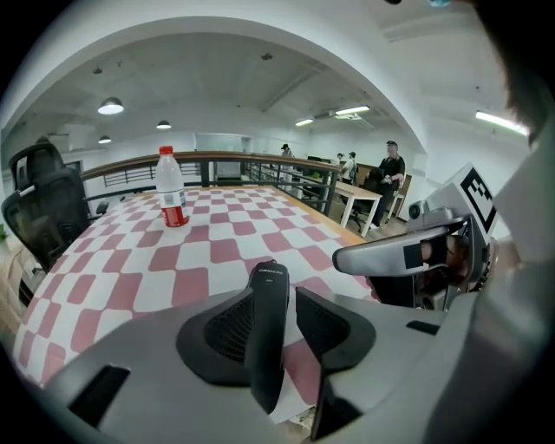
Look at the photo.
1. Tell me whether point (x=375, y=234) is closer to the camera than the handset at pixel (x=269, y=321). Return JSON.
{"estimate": false}
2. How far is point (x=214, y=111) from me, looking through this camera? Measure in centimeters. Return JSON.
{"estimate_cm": 364.8}
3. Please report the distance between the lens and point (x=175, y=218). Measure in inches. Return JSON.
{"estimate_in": 10.6}
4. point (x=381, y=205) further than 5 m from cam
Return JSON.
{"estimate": false}
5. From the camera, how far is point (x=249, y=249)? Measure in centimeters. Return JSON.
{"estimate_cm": 30.3}
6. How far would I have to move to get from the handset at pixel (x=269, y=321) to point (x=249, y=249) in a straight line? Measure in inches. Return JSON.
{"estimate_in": 7.6}
